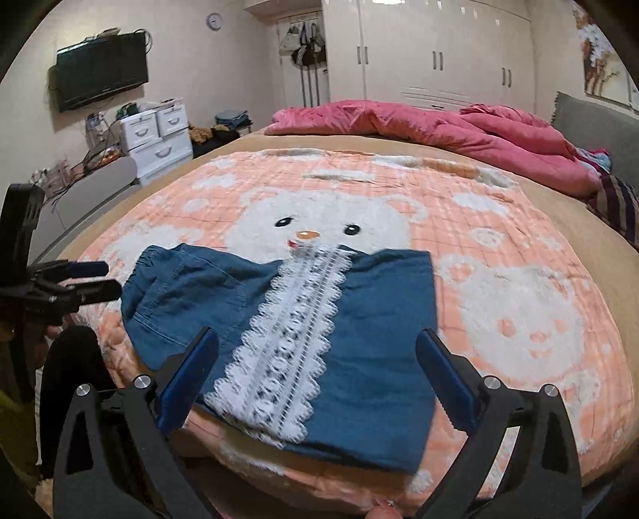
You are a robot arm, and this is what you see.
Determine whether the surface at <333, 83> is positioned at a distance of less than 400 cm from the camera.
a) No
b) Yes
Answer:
b) Yes
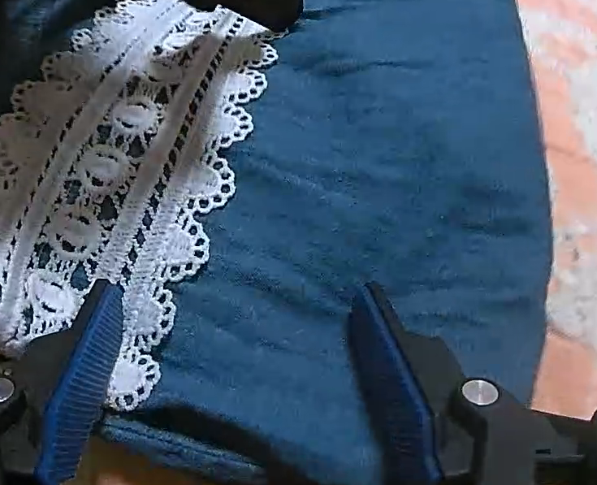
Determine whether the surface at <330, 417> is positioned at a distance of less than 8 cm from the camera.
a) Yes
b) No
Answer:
b) No
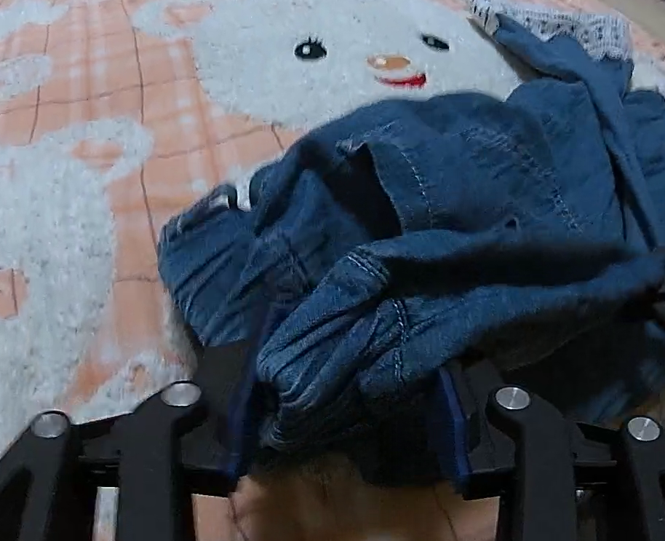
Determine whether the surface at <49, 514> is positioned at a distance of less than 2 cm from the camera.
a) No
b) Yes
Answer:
a) No
